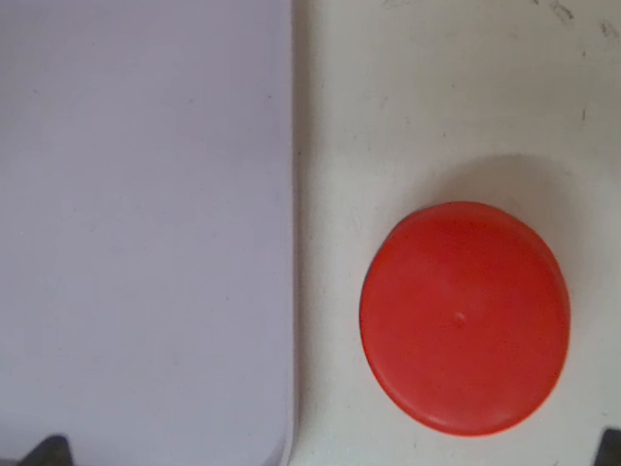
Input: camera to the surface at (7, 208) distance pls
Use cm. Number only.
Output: 26.4
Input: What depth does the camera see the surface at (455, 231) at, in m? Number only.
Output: 0.183
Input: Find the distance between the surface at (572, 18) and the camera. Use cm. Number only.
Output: 19.9
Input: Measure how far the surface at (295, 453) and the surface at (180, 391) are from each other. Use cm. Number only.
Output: 5.2
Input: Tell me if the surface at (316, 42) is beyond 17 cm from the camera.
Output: Yep.
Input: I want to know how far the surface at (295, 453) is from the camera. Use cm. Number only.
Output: 22.5
